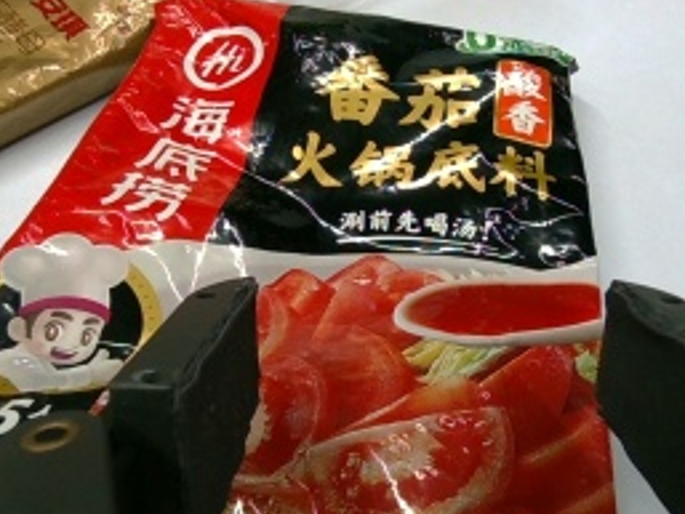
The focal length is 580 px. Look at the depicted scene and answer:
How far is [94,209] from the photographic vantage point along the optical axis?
0.473ft

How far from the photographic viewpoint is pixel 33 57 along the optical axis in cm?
20.2

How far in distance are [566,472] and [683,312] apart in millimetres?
42

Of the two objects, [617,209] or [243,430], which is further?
[617,209]

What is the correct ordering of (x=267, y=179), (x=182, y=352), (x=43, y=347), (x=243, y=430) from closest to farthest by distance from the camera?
1. (x=182, y=352)
2. (x=243, y=430)
3. (x=43, y=347)
4. (x=267, y=179)

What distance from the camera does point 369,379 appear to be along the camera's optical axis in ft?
0.377

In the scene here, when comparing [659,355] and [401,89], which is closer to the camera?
[659,355]

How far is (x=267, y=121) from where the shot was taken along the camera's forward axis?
175 millimetres

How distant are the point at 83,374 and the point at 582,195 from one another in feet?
0.426

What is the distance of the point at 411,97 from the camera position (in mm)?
174

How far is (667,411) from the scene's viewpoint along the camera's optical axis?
0.073 meters

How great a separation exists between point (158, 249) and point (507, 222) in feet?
0.288

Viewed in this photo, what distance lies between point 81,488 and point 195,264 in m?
0.088

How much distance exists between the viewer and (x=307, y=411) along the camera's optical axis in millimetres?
110

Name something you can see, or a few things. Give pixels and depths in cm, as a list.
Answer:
- packet (395, 155): 16.6 cm

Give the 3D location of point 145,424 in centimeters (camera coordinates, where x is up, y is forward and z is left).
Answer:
(-1.9, 6.5, 2.2)

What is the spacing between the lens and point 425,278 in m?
0.140

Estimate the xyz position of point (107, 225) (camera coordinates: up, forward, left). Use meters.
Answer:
(0.008, 0.142, 0.056)
